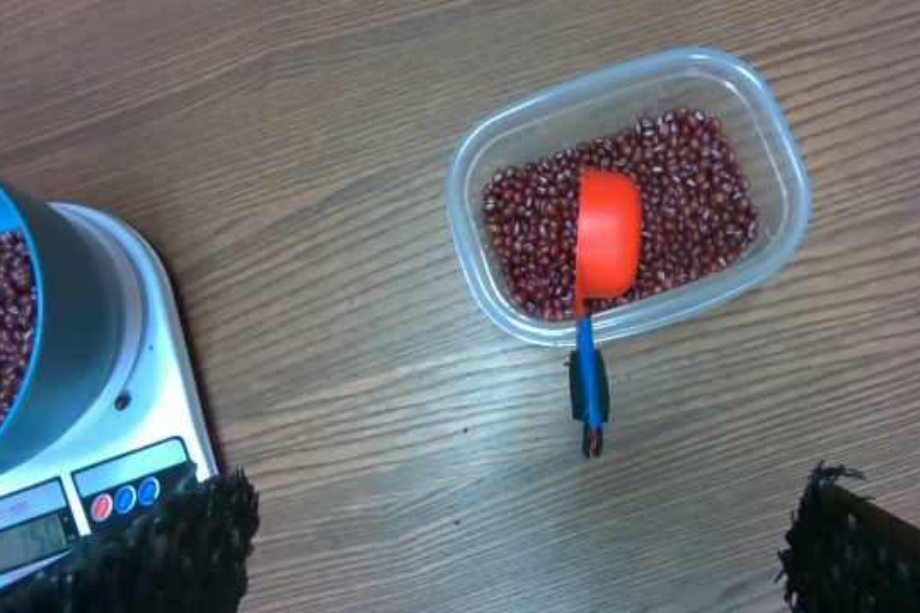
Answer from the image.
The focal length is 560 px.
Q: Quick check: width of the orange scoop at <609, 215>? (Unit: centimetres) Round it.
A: 3 cm
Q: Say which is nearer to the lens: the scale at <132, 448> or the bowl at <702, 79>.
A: the bowl
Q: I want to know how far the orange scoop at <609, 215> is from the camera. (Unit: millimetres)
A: 250 mm
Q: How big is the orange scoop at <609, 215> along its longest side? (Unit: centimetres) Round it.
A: 6 cm
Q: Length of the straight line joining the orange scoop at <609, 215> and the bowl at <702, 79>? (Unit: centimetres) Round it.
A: 9 cm
